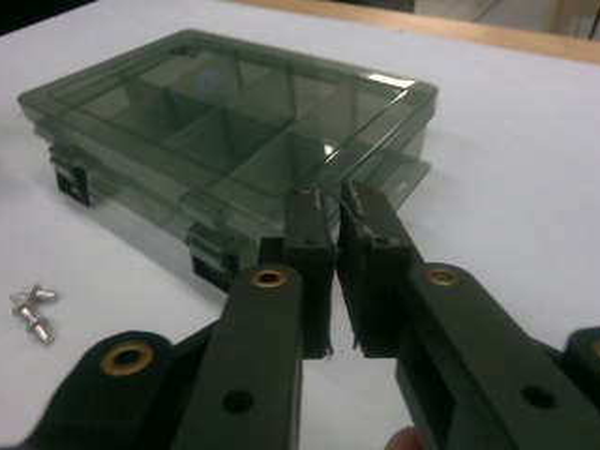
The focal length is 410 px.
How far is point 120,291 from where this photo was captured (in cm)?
19.6

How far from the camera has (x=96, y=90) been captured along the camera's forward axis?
0.864 feet

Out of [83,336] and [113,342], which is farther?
[83,336]

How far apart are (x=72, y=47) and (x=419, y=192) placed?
0.41 metres

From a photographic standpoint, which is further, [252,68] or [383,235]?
[252,68]

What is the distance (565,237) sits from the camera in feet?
0.65

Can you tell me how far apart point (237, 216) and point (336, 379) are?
0.07 metres

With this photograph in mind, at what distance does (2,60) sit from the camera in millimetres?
421

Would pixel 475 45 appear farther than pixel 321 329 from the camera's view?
Yes

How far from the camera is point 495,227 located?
0.20 meters

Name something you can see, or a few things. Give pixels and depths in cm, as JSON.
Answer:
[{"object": "box", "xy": [214, 122], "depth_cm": 22.8}]

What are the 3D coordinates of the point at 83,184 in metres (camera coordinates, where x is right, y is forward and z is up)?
(-0.121, 0.228, 0.023)

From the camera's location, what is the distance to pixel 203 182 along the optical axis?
17.0 cm

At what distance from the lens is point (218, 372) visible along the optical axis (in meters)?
0.05

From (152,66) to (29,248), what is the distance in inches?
5.77

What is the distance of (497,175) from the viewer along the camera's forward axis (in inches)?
9.15

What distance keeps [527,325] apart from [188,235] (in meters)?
0.15

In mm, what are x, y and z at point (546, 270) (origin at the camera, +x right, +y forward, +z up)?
(112, 184, -21)
